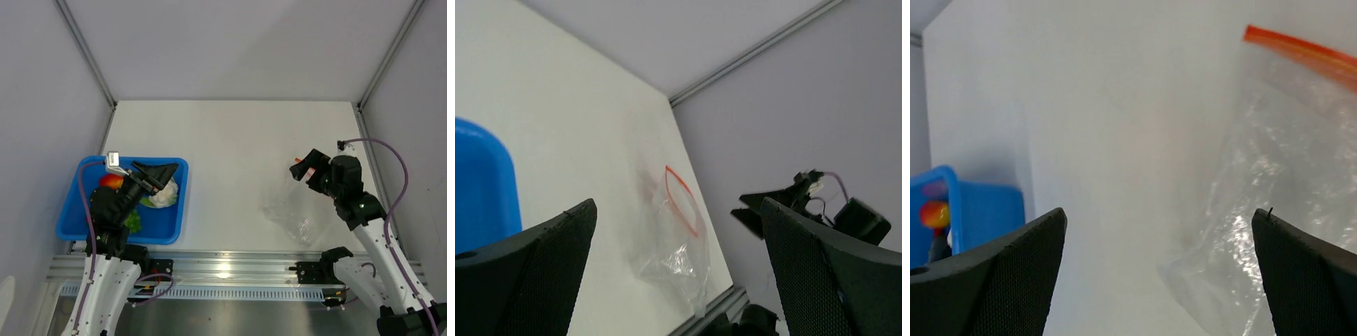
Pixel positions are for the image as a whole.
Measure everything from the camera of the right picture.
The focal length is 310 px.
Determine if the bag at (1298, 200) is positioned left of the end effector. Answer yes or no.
No.

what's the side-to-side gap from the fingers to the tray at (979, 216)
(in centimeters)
Roughly 25.3cm to the left for the tray at (979, 216).

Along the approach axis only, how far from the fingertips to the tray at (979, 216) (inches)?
6.7in along the approach axis.

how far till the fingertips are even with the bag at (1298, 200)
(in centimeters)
The bag at (1298, 200): 10.1cm.

